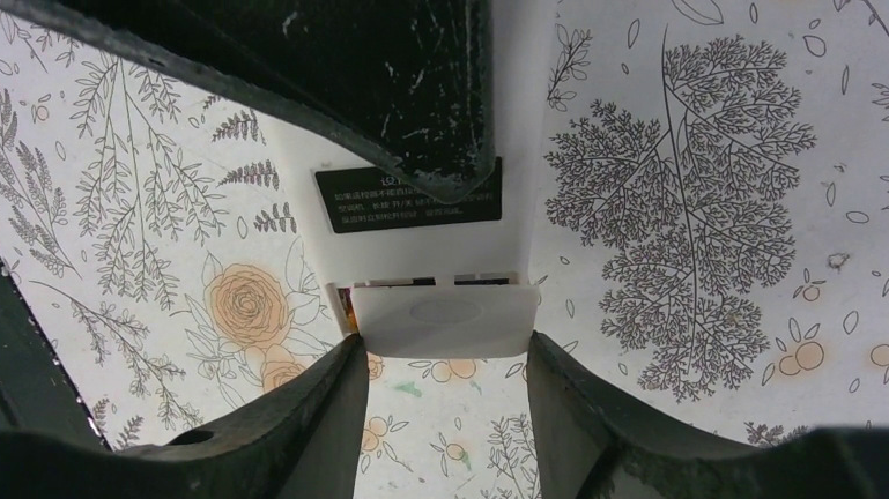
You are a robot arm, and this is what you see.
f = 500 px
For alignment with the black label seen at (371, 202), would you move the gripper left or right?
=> left
